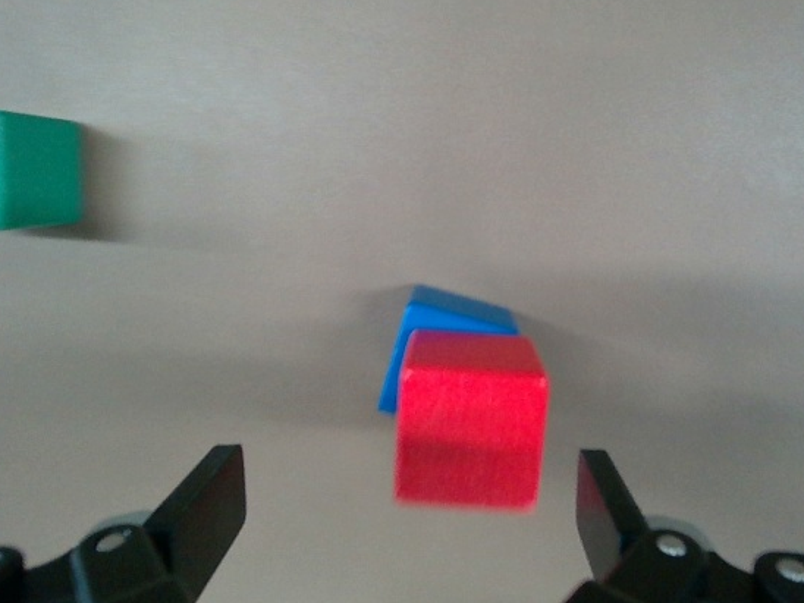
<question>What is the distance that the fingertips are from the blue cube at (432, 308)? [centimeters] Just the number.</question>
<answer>8.3</answer>
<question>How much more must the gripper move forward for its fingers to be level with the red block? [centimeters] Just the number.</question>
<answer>1.1</answer>
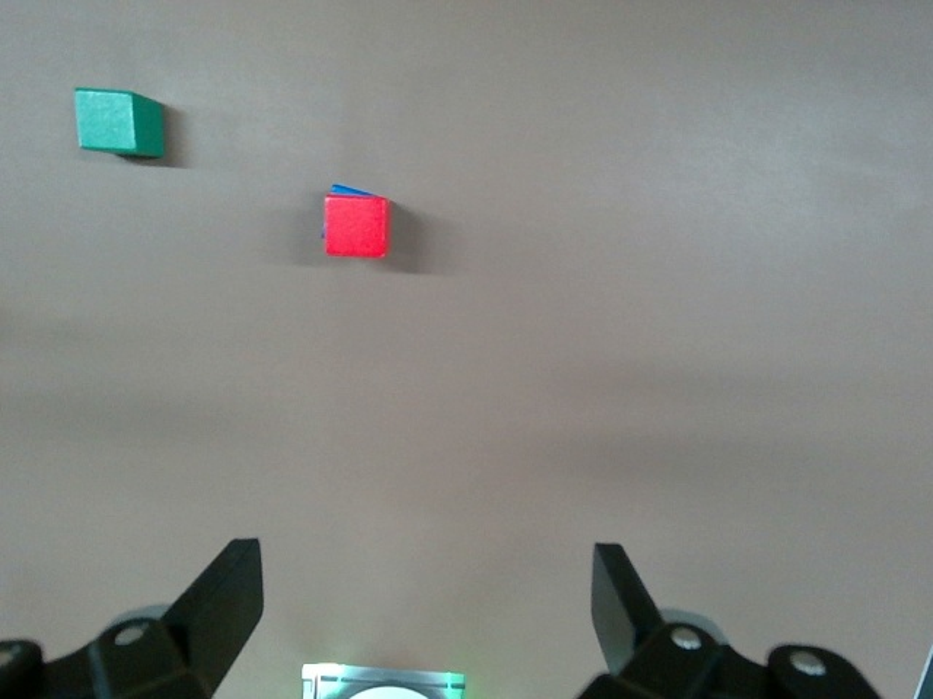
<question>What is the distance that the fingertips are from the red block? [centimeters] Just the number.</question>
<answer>37.6</answer>
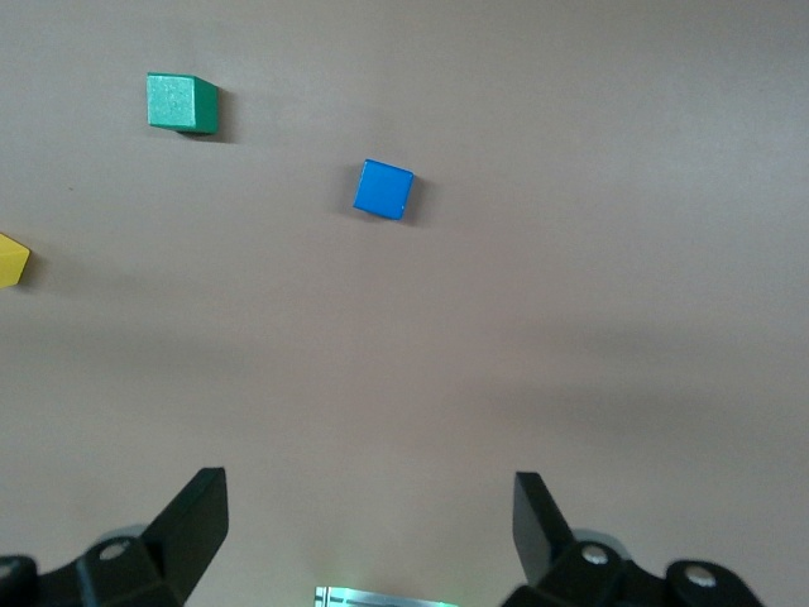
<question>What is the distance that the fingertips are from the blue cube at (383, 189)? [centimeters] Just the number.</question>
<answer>36.9</answer>
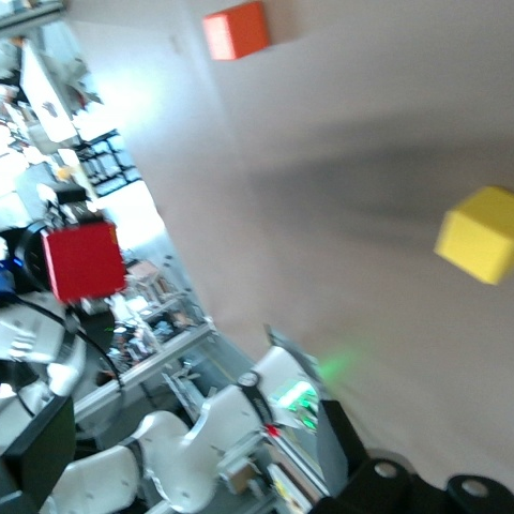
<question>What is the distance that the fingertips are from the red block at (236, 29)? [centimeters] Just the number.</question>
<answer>42.9</answer>
